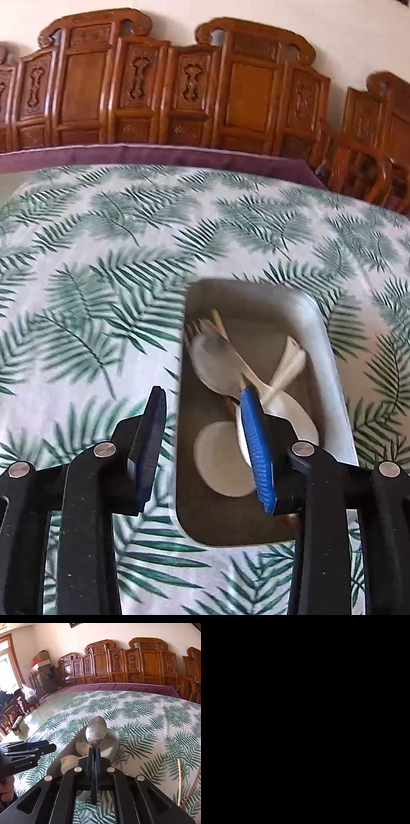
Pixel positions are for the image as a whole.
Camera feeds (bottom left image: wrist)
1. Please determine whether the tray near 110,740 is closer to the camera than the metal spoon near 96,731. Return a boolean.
false
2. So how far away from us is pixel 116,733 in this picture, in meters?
0.260
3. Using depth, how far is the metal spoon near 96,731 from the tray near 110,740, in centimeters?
18.3
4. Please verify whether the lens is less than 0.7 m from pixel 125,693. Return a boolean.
true
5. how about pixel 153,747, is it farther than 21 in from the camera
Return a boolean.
false
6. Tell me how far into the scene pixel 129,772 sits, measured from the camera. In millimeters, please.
214
